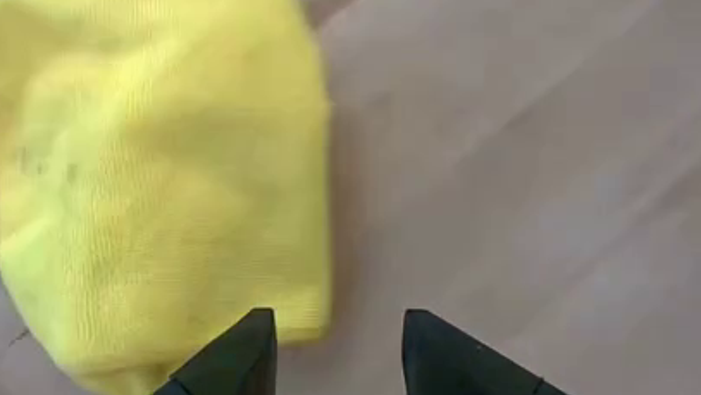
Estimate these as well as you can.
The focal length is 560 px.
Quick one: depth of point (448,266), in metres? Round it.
Approximately 0.24 m.
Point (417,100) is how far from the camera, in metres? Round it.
The depth is 0.25 m.
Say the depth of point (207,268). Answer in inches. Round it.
About 8 in from the camera.
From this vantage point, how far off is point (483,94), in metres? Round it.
Somewhere near 0.26 m.
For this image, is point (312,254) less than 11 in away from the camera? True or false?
True
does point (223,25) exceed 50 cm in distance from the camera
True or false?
False
